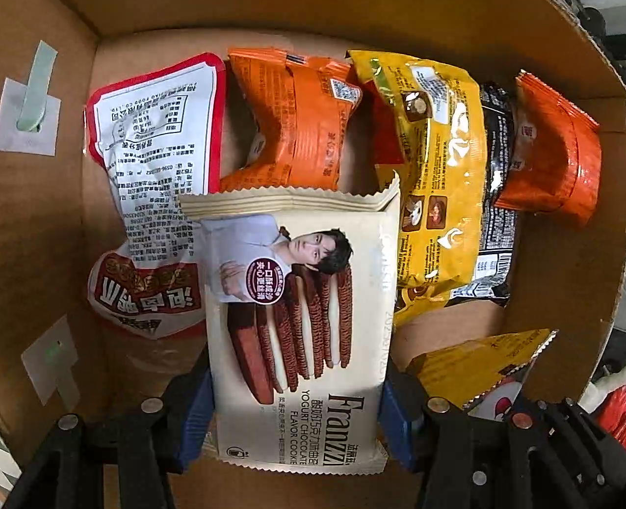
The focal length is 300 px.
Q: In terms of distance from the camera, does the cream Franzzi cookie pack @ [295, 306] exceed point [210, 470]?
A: No
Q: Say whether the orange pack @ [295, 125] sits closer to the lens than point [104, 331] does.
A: Yes
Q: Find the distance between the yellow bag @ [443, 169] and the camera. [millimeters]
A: 135 millimeters from the camera.
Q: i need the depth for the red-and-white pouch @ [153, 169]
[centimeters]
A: Roughly 11.4 centimeters from the viewpoint.
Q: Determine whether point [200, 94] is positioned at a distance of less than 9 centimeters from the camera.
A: No
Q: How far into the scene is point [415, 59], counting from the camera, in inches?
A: Its depth is about 5.2 inches.
